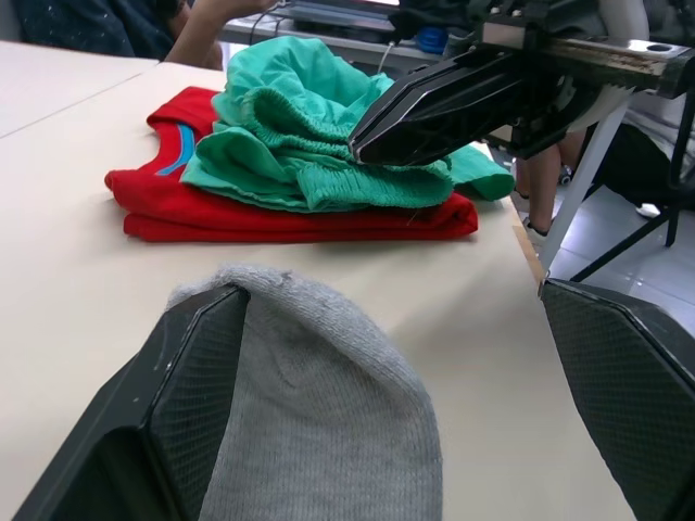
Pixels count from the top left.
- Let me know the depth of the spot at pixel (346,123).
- I'd estimate 289 mm.
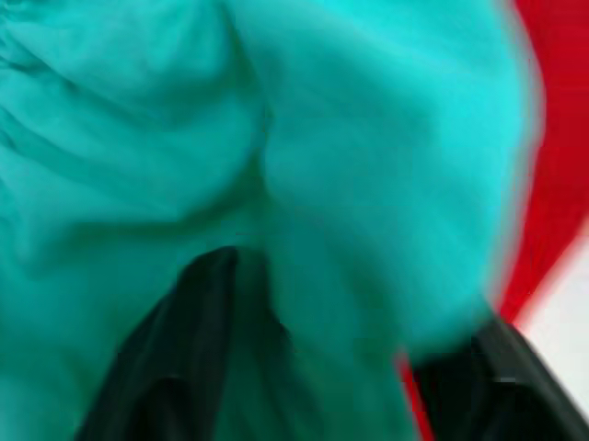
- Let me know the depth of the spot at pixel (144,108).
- I'd estimate 88 mm.
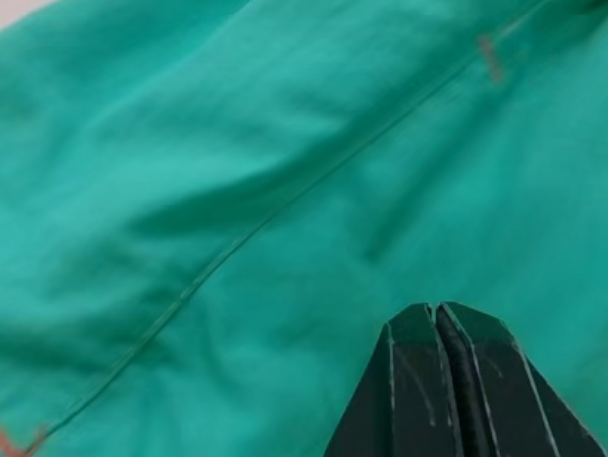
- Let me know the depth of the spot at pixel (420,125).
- I'd estimate 97 mm.
